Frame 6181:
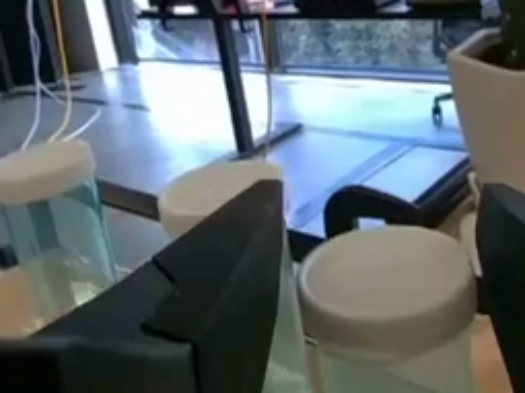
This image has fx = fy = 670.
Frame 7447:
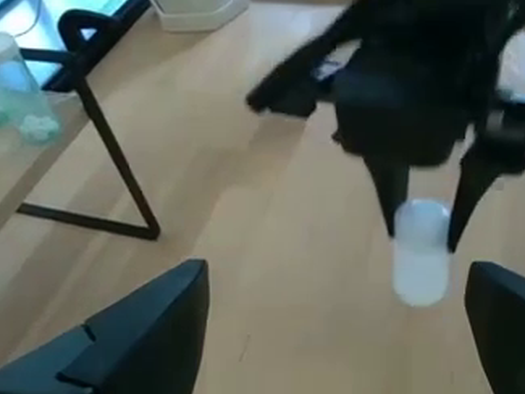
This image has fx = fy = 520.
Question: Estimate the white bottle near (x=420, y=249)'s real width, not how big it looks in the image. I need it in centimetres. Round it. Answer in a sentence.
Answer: From the image, the width of the white bottle near (x=420, y=249) is estimated at 3 centimetres.

